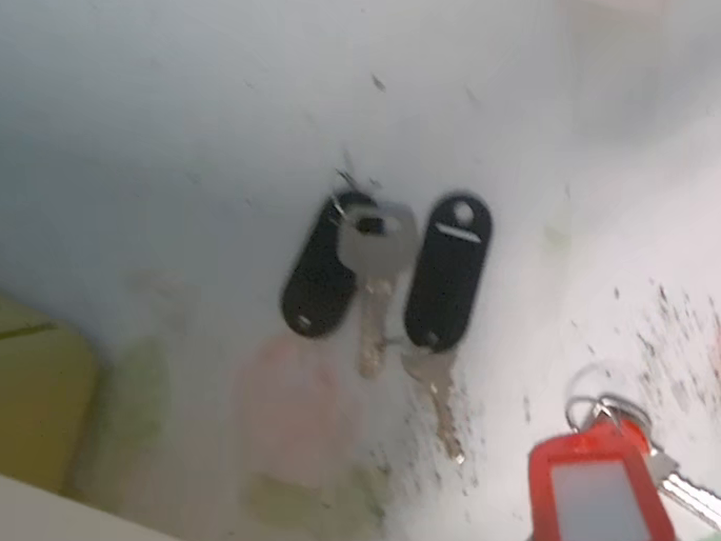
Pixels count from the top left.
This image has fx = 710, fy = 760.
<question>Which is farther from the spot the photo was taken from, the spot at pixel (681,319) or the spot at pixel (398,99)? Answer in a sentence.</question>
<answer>The spot at pixel (398,99) is farther.</answer>
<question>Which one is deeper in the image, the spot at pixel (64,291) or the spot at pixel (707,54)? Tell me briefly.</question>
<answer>The spot at pixel (64,291), I'd say.</answer>
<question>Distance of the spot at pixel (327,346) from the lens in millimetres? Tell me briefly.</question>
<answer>Roughly 261 mm.</answer>
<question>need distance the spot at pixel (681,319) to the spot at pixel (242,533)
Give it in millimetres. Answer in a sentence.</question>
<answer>My estimate is 165 mm.</answer>
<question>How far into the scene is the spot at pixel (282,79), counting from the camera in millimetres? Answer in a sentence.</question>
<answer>The depth is 260 mm.</answer>
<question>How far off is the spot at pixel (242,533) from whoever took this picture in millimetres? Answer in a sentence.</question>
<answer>The depth is 279 mm.</answer>
